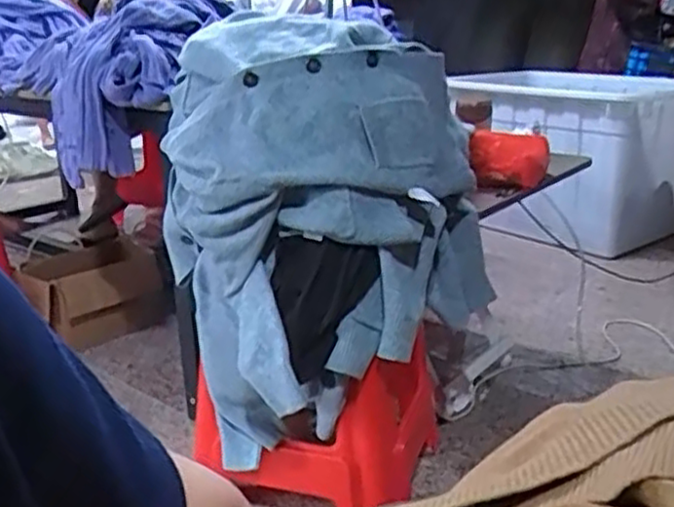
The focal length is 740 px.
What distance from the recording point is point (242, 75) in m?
1.07

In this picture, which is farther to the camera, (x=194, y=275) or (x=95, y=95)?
(x=95, y=95)

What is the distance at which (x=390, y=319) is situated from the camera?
113.3 cm

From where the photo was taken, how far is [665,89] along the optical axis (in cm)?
203.2

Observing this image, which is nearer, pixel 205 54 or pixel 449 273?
pixel 205 54

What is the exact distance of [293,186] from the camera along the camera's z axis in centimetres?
103.4

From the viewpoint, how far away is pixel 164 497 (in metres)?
0.29

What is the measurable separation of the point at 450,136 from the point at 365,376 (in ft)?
1.30

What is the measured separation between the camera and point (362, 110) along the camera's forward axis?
1.06 meters

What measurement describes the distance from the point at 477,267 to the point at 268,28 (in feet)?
1.72

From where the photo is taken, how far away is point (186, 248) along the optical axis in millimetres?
1208

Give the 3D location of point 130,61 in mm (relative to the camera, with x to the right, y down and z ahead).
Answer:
(-361, -333, 1291)

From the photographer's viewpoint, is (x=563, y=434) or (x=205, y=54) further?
(x=205, y=54)

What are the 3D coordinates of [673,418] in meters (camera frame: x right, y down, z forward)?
(0.223, 0.109, 0.488)

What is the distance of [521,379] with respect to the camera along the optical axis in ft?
5.63

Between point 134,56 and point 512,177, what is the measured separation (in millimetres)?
701

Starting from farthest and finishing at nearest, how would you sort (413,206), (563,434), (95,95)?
(95,95) → (413,206) → (563,434)

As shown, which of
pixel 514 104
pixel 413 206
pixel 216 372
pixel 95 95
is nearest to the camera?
pixel 413 206

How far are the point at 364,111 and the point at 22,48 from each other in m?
1.24

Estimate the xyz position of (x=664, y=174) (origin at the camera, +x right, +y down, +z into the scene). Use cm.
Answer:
(101.6, -24.6, 228.7)

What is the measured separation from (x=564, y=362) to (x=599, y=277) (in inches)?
14.78

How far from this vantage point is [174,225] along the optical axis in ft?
3.97

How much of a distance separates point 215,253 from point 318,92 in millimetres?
278
